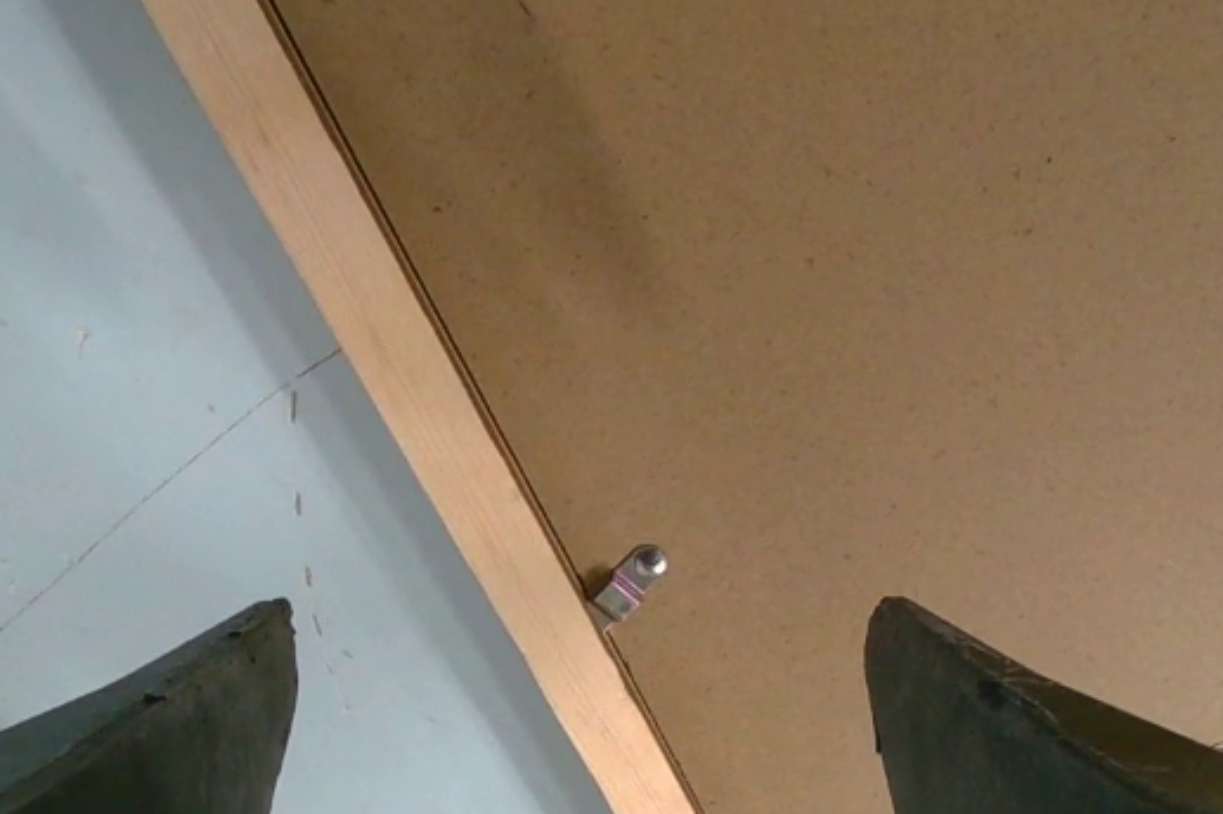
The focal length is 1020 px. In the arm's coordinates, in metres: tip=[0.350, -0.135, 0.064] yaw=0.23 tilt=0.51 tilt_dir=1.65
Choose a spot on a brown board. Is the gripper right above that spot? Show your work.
Brown board: at (997, 263)
Spot straight below the gripper: (560, 511)
Offset right in the picture ≈ 0.079 m
Offset up in the picture ≈ 0.044 m
Picture right, in the arm's axes = (cos(yaw), sin(yaw)) = (cos(0.23), sin(0.23)) = (0.974, 0.228)
Picture up, in the arm's axes = (-sin(yaw), cos(yaw)) = (-0.228, 0.974)
Move = offset right × picture right + offset up × picture up = 0.079 × (0.974, 0.228) + 0.044 × (-0.228, 0.974) = (0.067, 0.061) m
New position = tip + move = (0.350, -0.135) + (0.067, 0.061) = (0.417, -0.074) m
Length of the move = √(0.067² + 0.061²) = 0.091 m
Lined up (within 0.02 m)? 0.091 ≥ 0.02, so no
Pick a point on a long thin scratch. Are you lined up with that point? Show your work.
Long thin scratch: at (119, 528)
Spot straight below the gripper: (560, 511)
Offset right in the picture ≈ -0.084 m
Offset up in the picture ≈ -0.004 m
Picture right, in the arm's axes = (cos(yaw), sin(yaw)) = (cos(0.23), sin(0.23)) = (0.974, 0.228)
Picture up, in the arm's axes = (-sin(yaw), cos(yaw)) = (-0.228, 0.974)
Move = offset right × picture right + offset up × picture up = -0.084 × (0.974, 0.228) + (-0.004) × (-0.228, 0.974) = (-0.081, -0.023) m
New position = tip + move = (0.350, -0.135) + (-0.081, -0.023) = (0.269, -0.158) m
Length of the move = √((-0.081)² + (-0.023)²) = 0.084 m
Lined up (within 0.02 m)? 0.084 ≥ 0.02, so no
